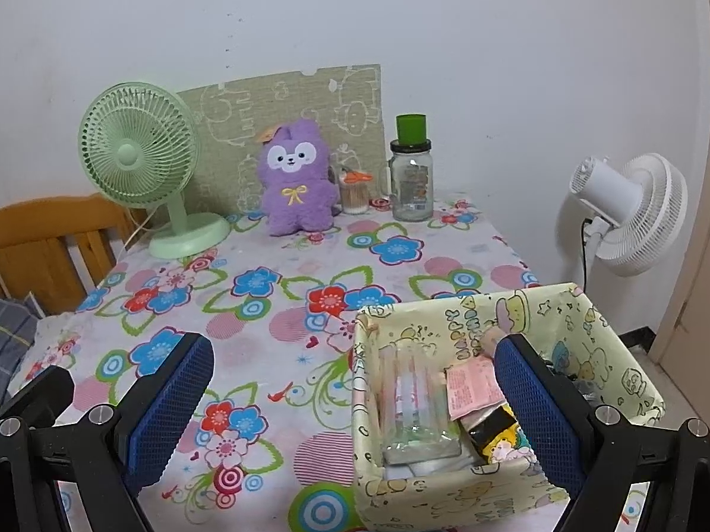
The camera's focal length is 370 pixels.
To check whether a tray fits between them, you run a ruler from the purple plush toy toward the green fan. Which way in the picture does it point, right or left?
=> Left.
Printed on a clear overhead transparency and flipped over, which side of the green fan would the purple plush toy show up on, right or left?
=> Left.
